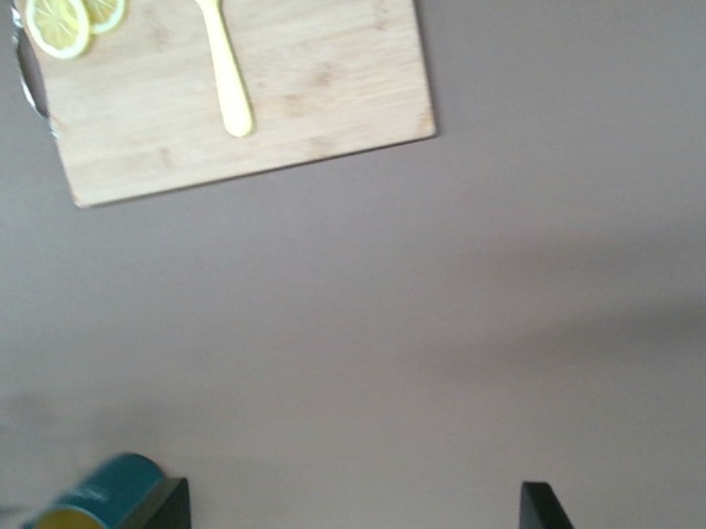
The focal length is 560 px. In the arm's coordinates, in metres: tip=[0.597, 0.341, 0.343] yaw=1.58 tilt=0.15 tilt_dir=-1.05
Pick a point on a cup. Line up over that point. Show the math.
Cup: pixel (90, 505)
Spot straight below the gripper: (435, 280)
Gap right in the picture ≈ -0.301 m
Gap up in the picture ≈ -0.189 m
Picture right, in the arm's axes = (cos(yaw), sin(yaw)) = (cos(1.58), sin(1.58)) = (-0.009, 1.000)
Picture up, in the arm's axes = (-sin(yaw), cos(yaw)) = (-1.000, -0.009)
Move = gap right * picture right + gap up * picture up = -0.301 * (-0.009, 1.000) + (-0.189) * (-1.000, -0.009) = (0.192, -0.299) m
Target = tip + move = (0.597, 0.341) + (0.192, -0.299) = (0.789, 0.042) m
Distance to move = sqrt(0.192^2 + (-0.299)^2) = 0.355 m
Already lined up (within 0.02 m)? 0.355 >= 0.02, so no
